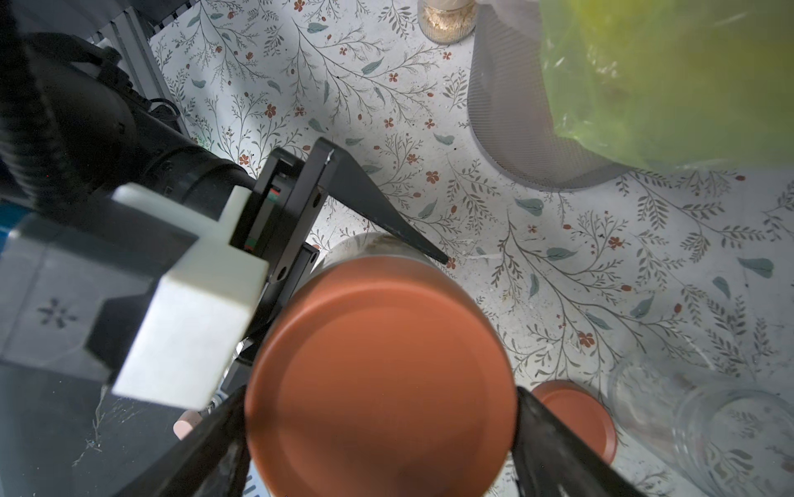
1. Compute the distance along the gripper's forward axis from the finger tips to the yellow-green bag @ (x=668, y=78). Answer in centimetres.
7.0
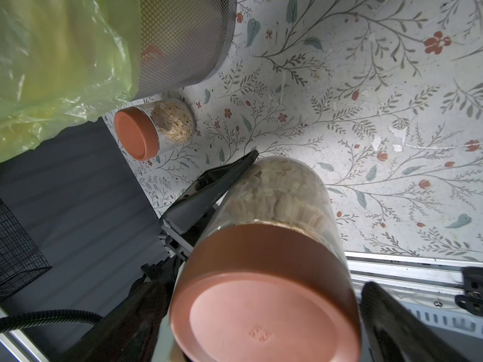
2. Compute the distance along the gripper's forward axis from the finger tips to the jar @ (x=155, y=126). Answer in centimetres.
27.1
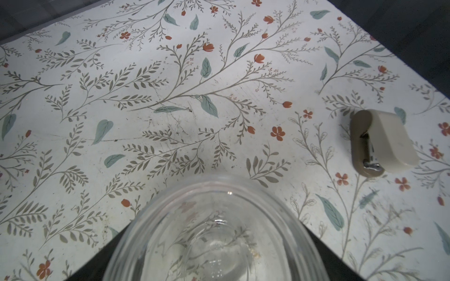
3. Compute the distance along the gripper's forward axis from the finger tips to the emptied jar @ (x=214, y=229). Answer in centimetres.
3.3
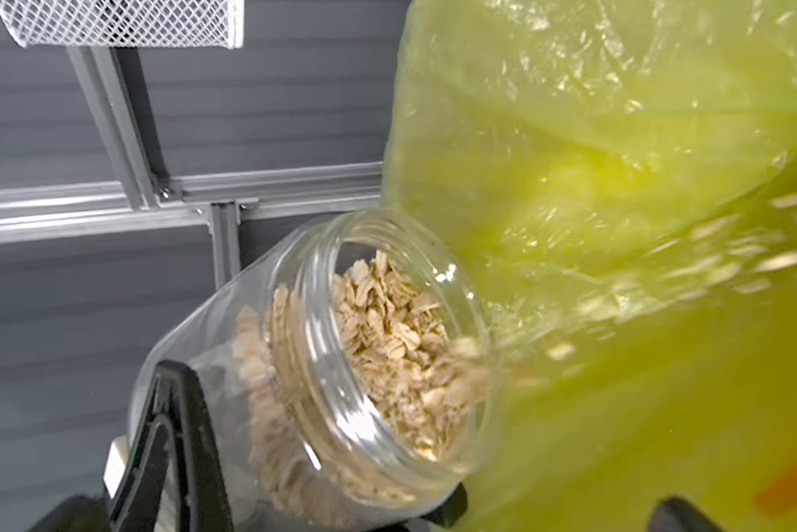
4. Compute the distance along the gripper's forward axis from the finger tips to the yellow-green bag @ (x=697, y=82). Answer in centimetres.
10.8
